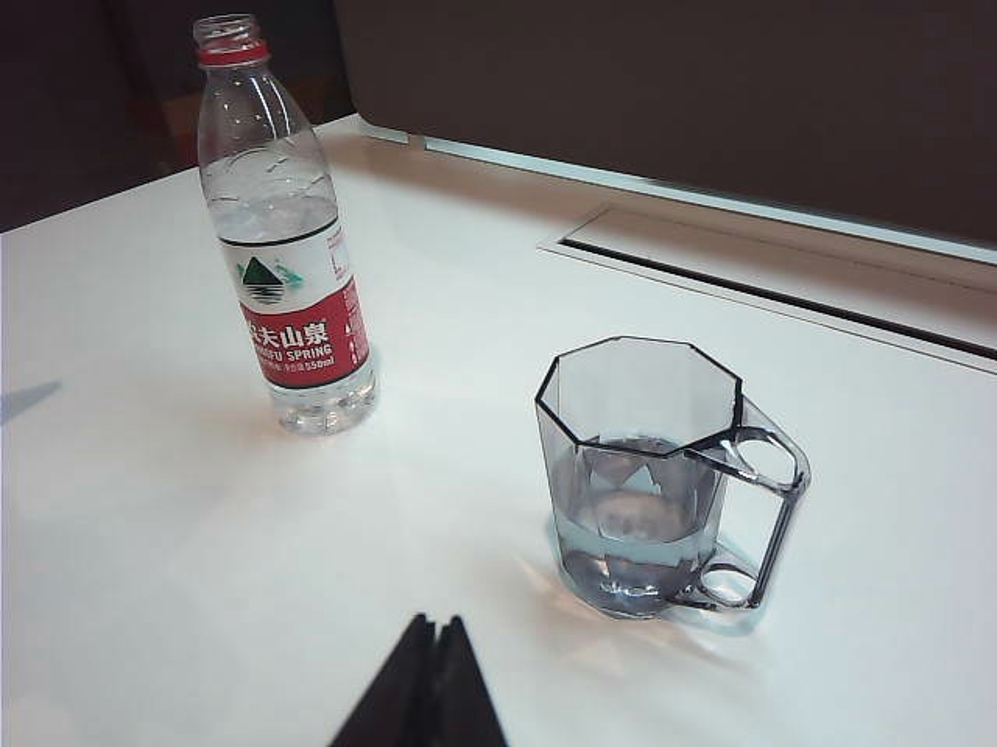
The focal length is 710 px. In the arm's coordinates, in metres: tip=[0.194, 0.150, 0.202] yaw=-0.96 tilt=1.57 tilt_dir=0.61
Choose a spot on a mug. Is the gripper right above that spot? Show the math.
Mug: pixel (645, 419)
Spot straight below the gripper: below the picture
Gap right in the picture ≈ 0.065 m
Gap up in the picture ≈ 0.208 m
Picture right, in the arm's axes = (cos(yaw), sin(yaw)) = (cos(-0.96), sin(-0.96)) = (0.574, -0.819)
Picture up, in the arm's axes = (-sin(yaw), cos(yaw)) = (0.819, 0.574)
Move = gap right × picture right + gap up × picture up = 0.065 × (0.574, -0.819) + 0.208 × (0.819, 0.574) = (0.208, 0.066) m
New position = tip + move = (0.194, 0.150) + (0.208, 0.066) = (0.402, 0.216) m
Distance to move = √(0.208² + 0.066²) = 0.218 m
Lined up (within 0.02 m)? 0.218 ≥ 0.02, so no
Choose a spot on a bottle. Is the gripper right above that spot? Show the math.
Bottle: pixel (265, 171)
Spot straight below the gripper: below the picture
Gap right in the picture ≈ -0.115 m
Gap up in the picture ≈ 0.278 m
Picture right, in the arm's axes = (cos(yaw), sin(yaw)) = (cos(-0.96), sin(-0.96)) = (0.574, -0.819)
Picture up, in the arm's axes = (-sin(yaw), cos(yaw)) = (0.819, 0.574)
Move = gap right × picture right + gap up × picture up = -0.115 × (0.574, -0.819) + 0.278 × (0.819, 0.574) = (0.162, 0.254) m
New position = tip + move = (0.194, 0.150) + (0.162, 0.254) = (0.356, 0.404) m
Distance to move = √(0.162² + 0.254²) = 0.301 m
Lined up (within 0.02 m)? 0.301 ≥ 0.02, so no
